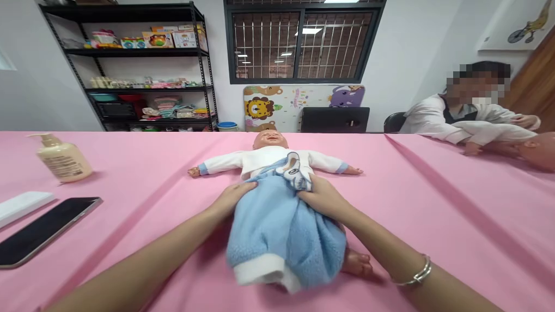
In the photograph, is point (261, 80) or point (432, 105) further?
point (261, 80)

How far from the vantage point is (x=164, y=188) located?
0.405 meters

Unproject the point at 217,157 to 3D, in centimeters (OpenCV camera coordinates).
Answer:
(-17.5, 0.6, 48.5)

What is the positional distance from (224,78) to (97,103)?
5.794ft

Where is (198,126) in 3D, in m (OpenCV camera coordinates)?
(-1.077, -0.540, 2.201)

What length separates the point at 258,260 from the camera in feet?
0.641

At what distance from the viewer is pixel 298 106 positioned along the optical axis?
231.9 centimetres

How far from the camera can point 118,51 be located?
5.138 feet

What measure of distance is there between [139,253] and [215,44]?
2.471m

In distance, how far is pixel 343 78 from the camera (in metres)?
2.311

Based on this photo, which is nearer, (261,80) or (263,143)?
(263,143)

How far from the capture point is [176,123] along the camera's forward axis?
220.3 centimetres

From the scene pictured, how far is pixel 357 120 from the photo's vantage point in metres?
2.676

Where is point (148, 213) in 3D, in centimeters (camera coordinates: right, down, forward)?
(-26.1, 15.5, 33.9)

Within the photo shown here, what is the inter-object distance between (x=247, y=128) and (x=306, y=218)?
85.91 inches

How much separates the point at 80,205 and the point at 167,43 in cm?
215.2

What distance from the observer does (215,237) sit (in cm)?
28.1

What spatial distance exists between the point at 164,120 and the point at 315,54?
244.0cm

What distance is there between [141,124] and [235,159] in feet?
8.608

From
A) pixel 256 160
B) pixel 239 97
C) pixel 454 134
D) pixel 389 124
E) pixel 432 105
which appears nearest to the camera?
pixel 256 160

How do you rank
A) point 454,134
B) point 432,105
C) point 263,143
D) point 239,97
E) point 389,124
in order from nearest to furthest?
point 263,143 → point 454,134 → point 432,105 → point 389,124 → point 239,97

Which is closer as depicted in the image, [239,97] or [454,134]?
[454,134]

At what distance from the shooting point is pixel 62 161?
387 millimetres
